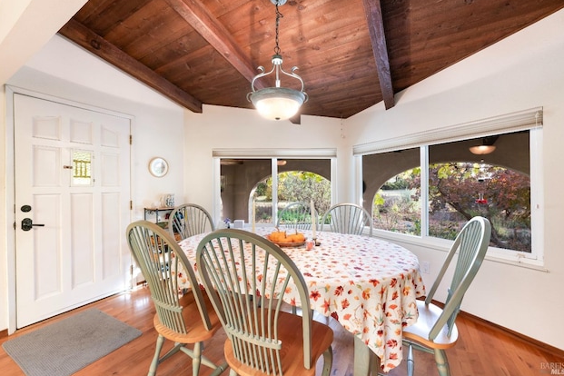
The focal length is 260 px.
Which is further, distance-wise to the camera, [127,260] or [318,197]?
[318,197]

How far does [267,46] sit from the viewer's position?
2.33 metres

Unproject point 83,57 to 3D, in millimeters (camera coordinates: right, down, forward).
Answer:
(-1913, -1254, 2475)

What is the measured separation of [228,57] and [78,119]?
154cm

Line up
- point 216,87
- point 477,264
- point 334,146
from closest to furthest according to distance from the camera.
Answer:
point 477,264
point 216,87
point 334,146

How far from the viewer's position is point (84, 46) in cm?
245

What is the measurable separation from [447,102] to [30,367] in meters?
3.78

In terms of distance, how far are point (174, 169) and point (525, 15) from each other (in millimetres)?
3625

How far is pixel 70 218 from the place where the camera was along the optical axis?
7.84 ft

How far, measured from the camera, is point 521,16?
72.9 inches

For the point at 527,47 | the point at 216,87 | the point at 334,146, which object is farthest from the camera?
the point at 334,146

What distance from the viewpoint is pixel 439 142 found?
255 centimetres

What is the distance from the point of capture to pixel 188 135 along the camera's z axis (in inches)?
138

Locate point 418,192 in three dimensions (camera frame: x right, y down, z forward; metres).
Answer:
(1.50, 0.04, 2.85)

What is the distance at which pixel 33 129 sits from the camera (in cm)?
215

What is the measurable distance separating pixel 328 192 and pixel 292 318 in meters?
2.51

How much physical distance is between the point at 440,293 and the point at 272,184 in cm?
230

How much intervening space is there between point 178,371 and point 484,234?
6.21 ft

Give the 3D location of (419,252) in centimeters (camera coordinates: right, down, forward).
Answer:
(144, 68, 272)

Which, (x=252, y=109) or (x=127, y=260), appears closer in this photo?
(x=127, y=260)

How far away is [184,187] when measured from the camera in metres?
3.53

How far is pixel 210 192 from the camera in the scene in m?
3.57

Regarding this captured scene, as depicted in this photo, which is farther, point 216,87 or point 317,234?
point 216,87
